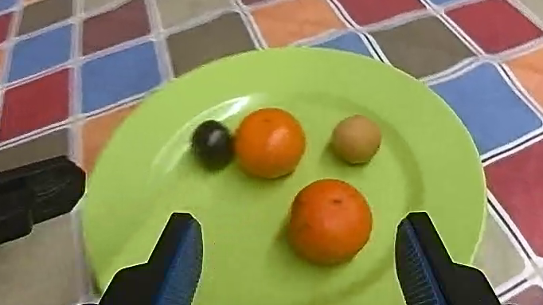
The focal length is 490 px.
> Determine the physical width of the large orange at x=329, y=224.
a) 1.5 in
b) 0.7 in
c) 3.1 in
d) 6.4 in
a)
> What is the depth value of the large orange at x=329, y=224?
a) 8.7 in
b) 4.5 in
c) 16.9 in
a)
